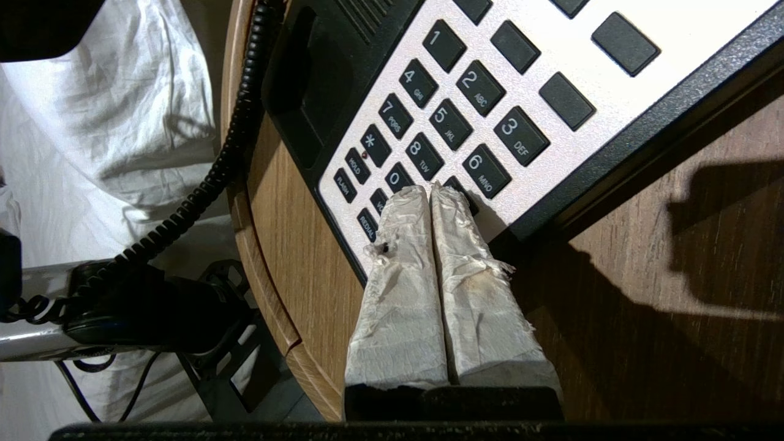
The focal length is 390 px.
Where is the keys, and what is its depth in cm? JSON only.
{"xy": [453, 123], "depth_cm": 13.4}
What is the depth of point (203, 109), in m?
0.424
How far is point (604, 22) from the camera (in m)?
0.098
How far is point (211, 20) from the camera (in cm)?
39.0
